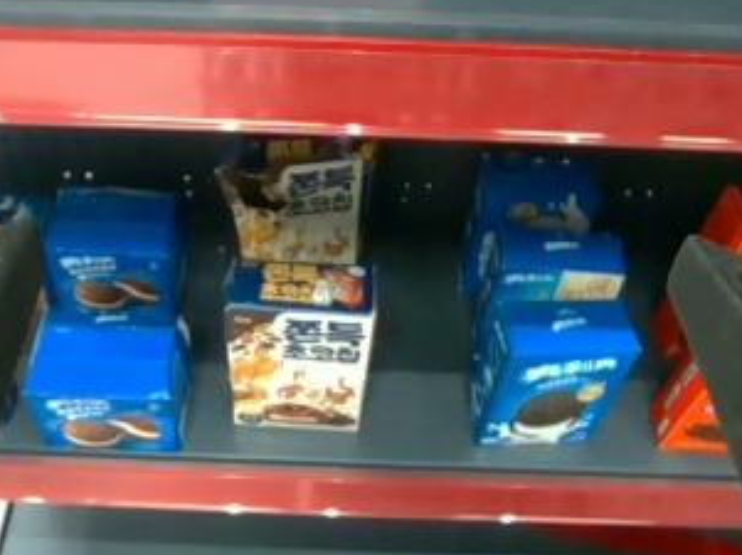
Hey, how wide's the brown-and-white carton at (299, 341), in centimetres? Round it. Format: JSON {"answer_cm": 10}
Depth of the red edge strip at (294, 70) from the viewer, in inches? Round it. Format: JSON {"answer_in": 13}
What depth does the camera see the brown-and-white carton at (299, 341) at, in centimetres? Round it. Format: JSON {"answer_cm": 59}
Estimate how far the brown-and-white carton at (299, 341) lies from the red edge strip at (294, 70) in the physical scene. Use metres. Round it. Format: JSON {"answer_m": 0.30}
